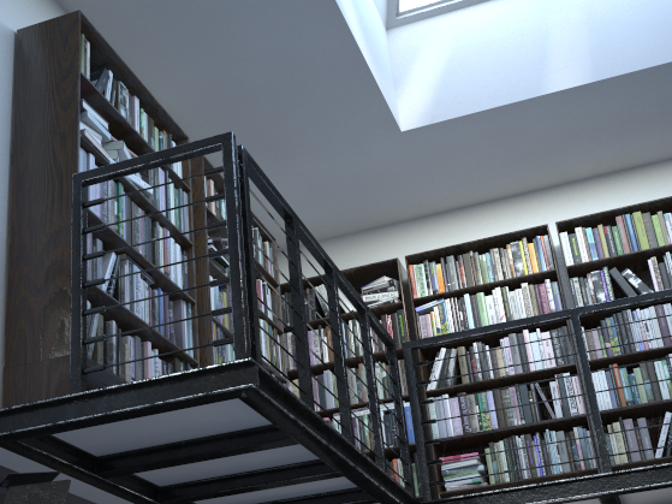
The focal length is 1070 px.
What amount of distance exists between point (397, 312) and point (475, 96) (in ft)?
4.43

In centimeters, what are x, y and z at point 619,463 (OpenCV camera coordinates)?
(147, 110, 561)

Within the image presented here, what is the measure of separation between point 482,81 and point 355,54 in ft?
3.12

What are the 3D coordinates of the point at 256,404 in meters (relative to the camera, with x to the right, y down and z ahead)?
(-0.25, 0.48, 3.33)

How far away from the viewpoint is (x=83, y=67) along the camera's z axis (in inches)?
165

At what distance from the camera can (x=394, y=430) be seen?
6.04 metres

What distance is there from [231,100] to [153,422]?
7.51 ft

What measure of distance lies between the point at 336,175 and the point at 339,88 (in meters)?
0.87

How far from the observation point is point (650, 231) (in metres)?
6.08

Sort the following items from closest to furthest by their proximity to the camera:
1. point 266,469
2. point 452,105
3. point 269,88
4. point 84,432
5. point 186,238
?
point 84,432
point 266,469
point 186,238
point 269,88
point 452,105

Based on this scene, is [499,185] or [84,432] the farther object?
[499,185]

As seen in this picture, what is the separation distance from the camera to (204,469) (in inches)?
167

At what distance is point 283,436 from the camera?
3.78 meters

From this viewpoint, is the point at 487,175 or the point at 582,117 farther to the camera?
the point at 487,175

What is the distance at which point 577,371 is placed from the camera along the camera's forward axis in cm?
585

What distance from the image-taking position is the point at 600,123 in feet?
19.8

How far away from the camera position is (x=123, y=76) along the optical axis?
456cm

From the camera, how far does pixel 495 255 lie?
6302 mm

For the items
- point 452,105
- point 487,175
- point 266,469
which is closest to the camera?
point 266,469

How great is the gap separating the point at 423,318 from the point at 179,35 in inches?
90.4

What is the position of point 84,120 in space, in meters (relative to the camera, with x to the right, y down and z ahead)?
(-0.95, -0.50, 4.01)

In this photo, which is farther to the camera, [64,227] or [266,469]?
[266,469]

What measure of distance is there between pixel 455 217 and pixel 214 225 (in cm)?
349
